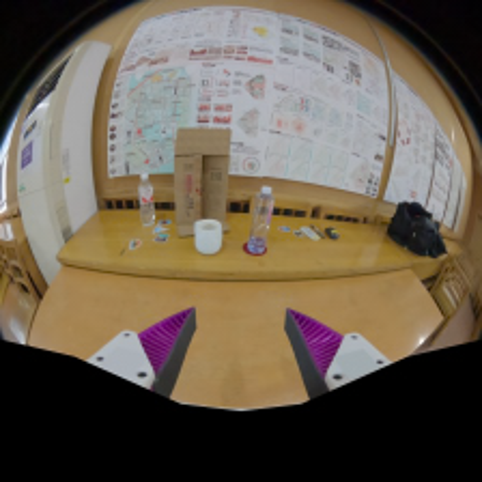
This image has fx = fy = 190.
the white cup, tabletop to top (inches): 5.9
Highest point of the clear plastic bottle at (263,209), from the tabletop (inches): 10.5
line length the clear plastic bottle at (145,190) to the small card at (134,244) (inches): 8.6
